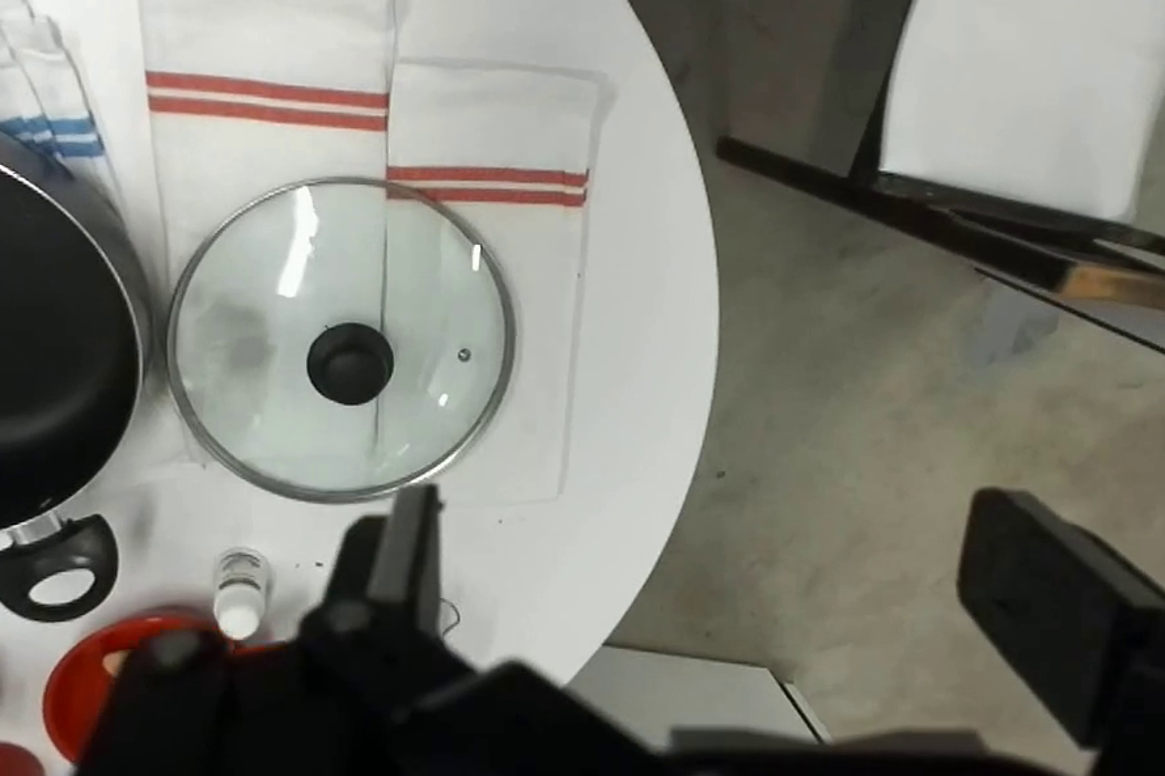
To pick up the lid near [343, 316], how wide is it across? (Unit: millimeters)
242 mm
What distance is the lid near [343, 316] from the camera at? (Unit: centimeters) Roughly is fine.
68 cm
